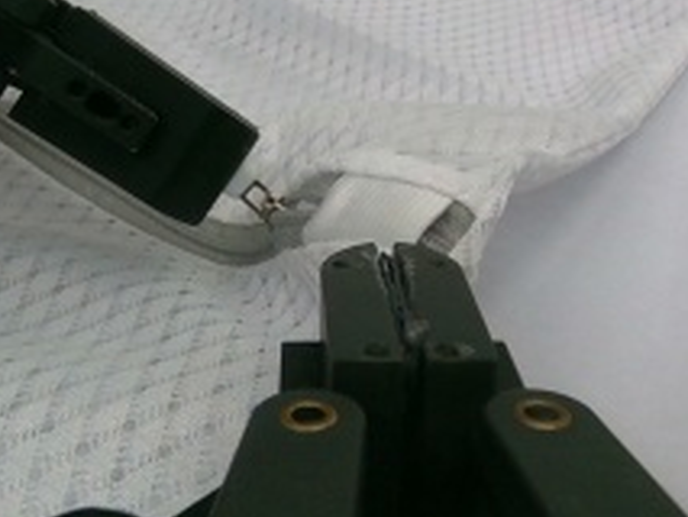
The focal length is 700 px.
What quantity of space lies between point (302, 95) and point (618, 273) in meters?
0.109

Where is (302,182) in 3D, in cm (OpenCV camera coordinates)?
(-1.1, -1.9, 17.7)

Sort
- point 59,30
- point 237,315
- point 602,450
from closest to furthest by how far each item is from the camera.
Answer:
point 602,450
point 59,30
point 237,315

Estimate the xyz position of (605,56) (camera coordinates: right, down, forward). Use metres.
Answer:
(0.091, -0.070, 0.246)

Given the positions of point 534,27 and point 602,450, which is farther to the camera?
point 534,27

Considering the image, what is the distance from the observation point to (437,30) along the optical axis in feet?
0.830

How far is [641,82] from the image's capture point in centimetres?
23.3

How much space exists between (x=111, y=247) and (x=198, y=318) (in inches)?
1.27

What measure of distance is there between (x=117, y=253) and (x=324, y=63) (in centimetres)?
10.3

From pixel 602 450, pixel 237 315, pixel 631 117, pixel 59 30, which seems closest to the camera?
pixel 602 450

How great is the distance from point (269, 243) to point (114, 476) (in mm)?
69

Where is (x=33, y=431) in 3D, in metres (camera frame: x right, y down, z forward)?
(-0.058, 0.032, 0.129)

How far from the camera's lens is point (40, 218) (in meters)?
0.178

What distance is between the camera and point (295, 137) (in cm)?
19.6

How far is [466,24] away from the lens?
0.257 metres

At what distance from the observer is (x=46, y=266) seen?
0.550 ft

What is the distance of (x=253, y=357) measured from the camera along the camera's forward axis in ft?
0.493

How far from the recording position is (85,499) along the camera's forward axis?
11.7cm

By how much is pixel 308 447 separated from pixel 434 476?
0.019 meters

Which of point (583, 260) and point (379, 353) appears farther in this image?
point (583, 260)

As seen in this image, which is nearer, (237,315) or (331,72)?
(237,315)

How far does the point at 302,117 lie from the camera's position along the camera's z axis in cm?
20.3
